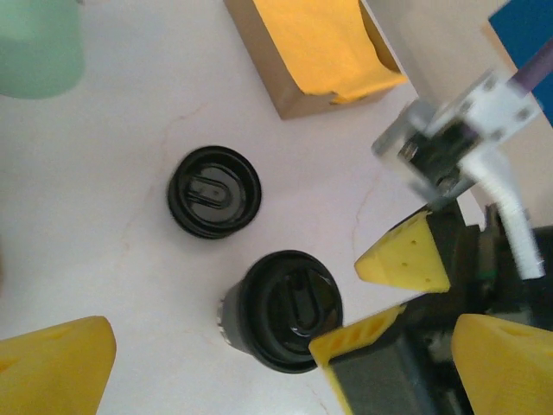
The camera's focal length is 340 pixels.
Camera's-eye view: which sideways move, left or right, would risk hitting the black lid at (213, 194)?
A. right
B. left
B

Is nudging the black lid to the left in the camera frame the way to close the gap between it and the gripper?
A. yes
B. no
B

